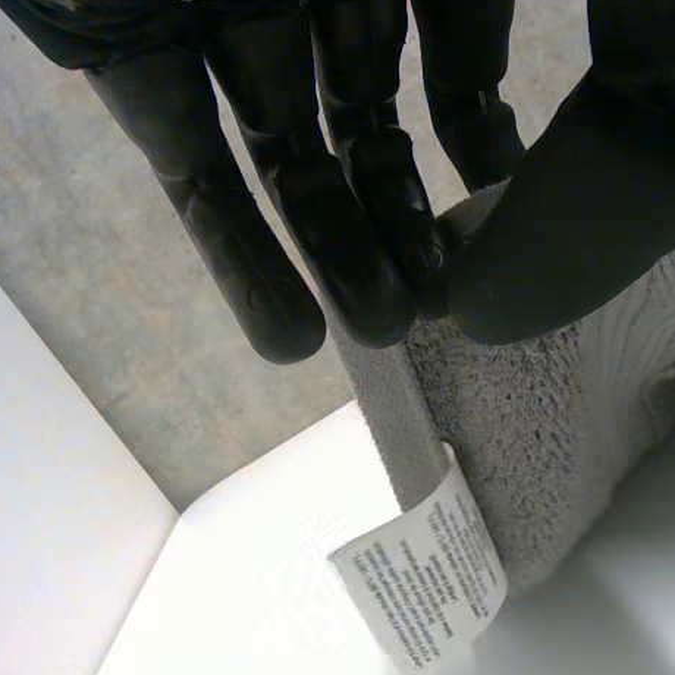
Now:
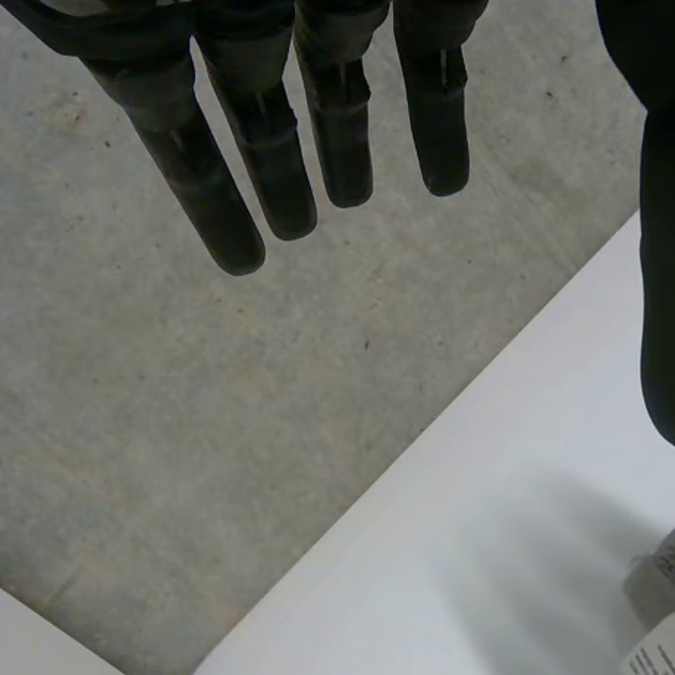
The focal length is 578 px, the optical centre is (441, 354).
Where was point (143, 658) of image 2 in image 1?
[165, 471]
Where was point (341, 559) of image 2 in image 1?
[342, 428]
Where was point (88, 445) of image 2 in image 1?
[163, 289]
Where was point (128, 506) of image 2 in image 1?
[182, 347]
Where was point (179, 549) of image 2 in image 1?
[214, 393]
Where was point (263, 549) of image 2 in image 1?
[279, 412]
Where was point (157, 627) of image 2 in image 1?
[182, 450]
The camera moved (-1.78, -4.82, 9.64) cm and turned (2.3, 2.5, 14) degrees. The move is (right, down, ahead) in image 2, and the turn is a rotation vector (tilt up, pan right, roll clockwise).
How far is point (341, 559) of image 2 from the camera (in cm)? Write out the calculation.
Same point in image 1: (342, 428)
Lens distortion: small
Without the rotation = (342, 428) rotated by (-2.3, -2.5, -14) degrees = (339, 477)
Disparity in y = 477 - 559 = -82 px
Pixels from centre = 477 - 354 = 123 px
Depth = (focal length * move down - pixels from centre * move ahead) / disparity = (578 * (-4.82) - 123 * 9.64) / (-82) = (-2785.96 - 1185.72) / (-82) = -3971.68 / (-82) = 48.4 cm
